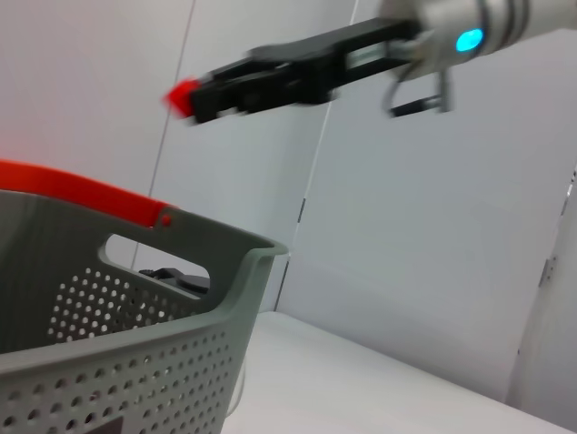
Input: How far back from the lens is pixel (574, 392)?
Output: 32.0 inches
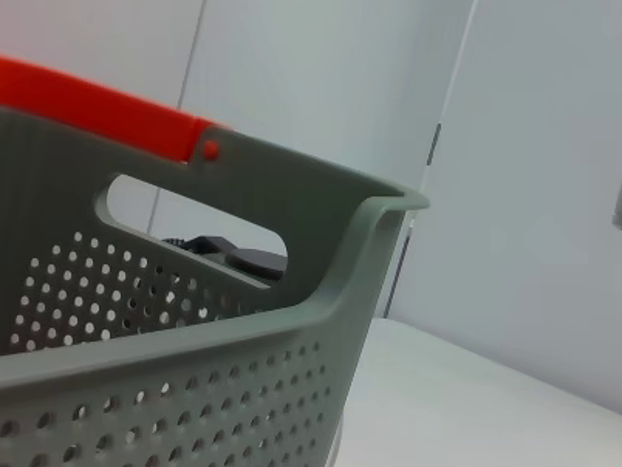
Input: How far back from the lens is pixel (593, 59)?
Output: 34.3 inches
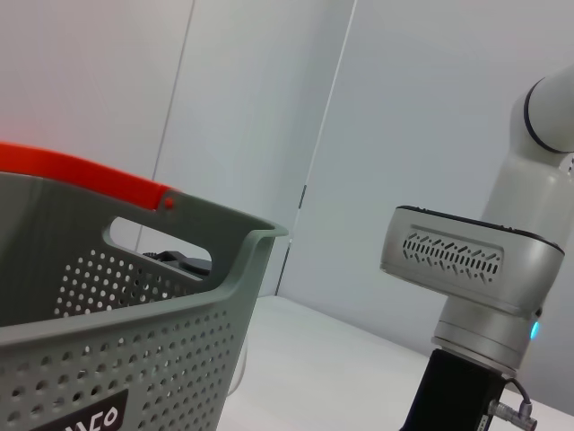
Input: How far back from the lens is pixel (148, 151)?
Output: 24.1 inches
